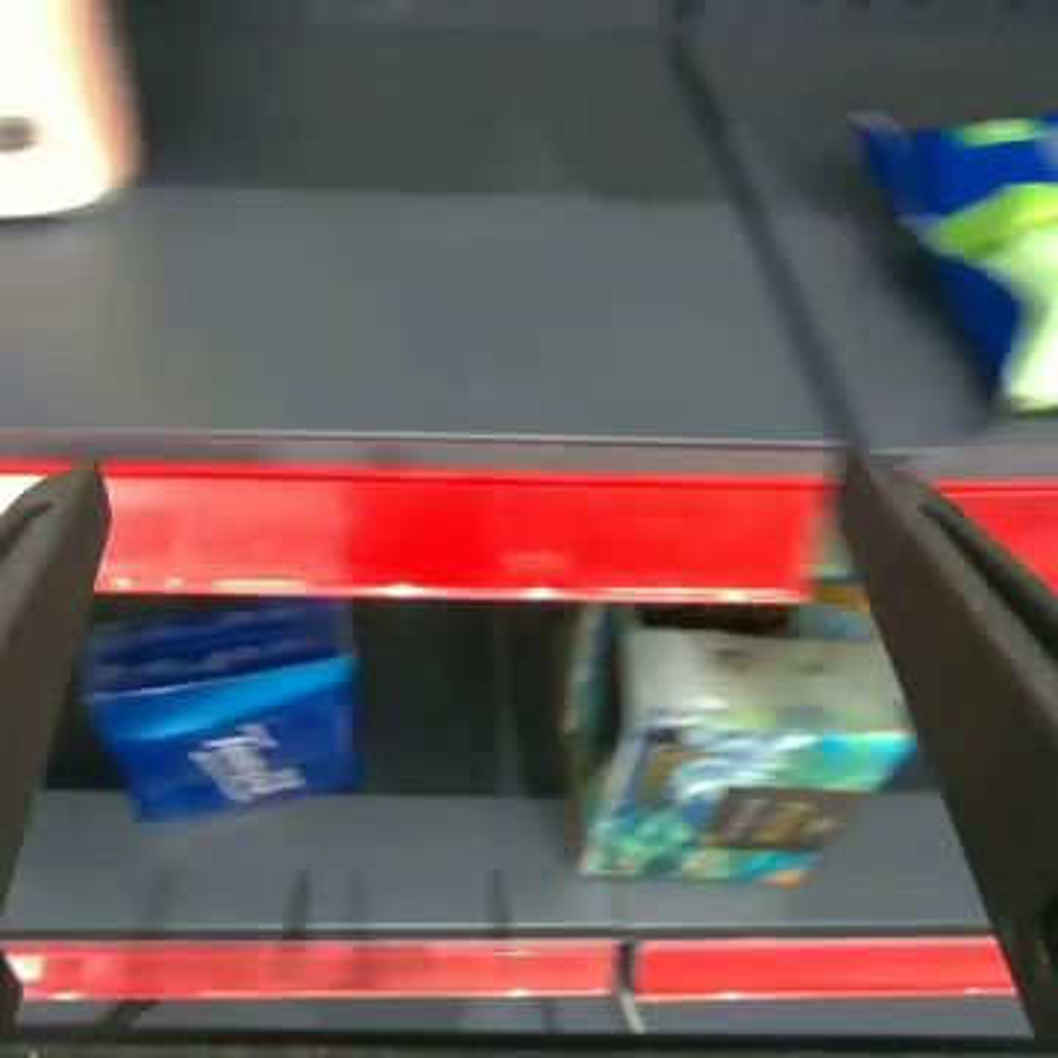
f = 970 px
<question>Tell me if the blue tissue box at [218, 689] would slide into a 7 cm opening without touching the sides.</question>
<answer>no</answer>
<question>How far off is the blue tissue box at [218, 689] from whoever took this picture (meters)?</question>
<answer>0.539 m</answer>
